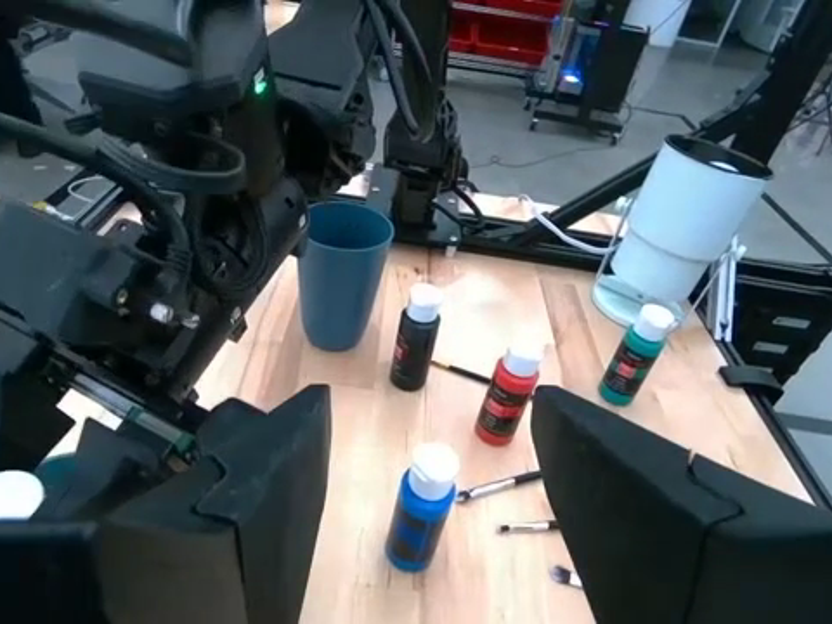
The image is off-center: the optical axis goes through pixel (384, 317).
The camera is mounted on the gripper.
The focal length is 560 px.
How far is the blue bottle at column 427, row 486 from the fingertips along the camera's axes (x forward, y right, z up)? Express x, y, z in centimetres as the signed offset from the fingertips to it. (21.4, 1.5, -7.8)
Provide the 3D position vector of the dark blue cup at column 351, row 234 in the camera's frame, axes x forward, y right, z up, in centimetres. (52.0, -3.1, 7.6)
